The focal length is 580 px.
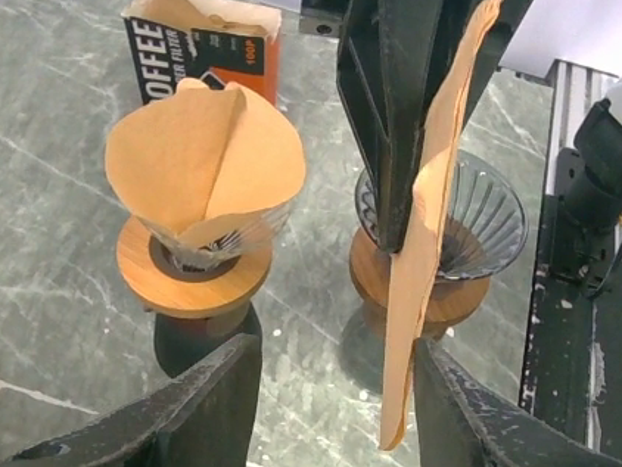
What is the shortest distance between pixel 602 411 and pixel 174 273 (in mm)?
385

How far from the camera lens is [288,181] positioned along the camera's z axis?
33.6cm

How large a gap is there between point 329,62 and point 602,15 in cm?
36.5

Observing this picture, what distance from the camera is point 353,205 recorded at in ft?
2.015

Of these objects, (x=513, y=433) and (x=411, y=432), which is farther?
(x=411, y=432)

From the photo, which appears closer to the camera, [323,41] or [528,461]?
[528,461]

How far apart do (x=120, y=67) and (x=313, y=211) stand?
30.9 centimetres

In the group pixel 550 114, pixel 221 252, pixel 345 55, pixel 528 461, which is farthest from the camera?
pixel 550 114

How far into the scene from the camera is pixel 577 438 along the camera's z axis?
1.536 feet

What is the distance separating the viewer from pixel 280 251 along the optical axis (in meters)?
0.571

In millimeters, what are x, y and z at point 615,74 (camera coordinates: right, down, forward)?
(432, -227, 804)

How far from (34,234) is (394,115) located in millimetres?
470

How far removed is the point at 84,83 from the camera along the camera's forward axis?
0.698 meters

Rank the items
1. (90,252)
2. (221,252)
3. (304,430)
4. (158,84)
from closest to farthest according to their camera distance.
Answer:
(221,252), (304,430), (90,252), (158,84)

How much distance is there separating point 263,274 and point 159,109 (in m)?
0.119

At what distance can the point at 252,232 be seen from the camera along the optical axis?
12.67 inches

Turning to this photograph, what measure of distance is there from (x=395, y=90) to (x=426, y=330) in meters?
0.237

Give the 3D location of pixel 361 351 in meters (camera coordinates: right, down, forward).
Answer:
(0.046, 0.105, 0.508)

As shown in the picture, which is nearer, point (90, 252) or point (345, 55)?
point (345, 55)

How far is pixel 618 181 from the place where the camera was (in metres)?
0.533

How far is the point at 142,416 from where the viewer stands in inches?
4.18

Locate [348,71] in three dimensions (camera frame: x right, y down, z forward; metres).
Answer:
(0.015, -0.063, 0.230)

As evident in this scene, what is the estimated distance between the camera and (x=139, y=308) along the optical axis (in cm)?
52.0
